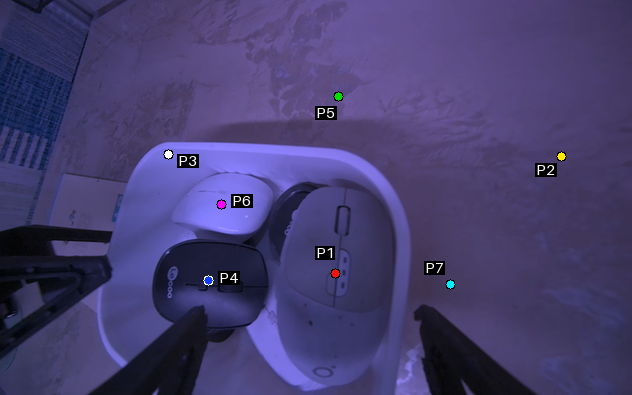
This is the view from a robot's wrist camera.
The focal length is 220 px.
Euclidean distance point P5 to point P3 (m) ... 0.163
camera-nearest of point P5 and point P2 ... point P2
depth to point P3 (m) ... 0.197
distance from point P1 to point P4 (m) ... 0.097
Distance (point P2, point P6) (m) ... 0.240
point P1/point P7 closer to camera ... point P1
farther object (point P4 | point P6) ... point P6
